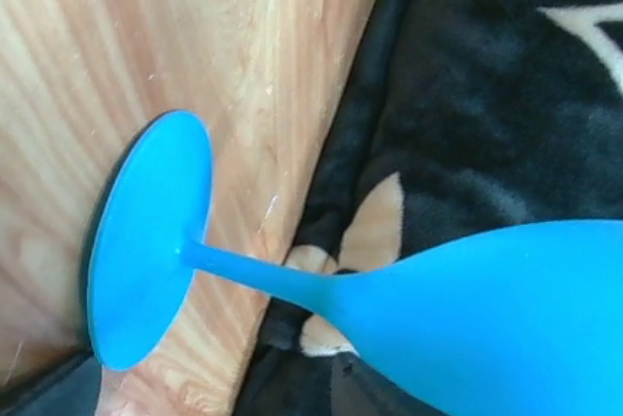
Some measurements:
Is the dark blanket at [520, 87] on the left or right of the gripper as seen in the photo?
right
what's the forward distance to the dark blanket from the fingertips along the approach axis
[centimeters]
19.0cm
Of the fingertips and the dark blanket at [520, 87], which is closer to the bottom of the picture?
the fingertips
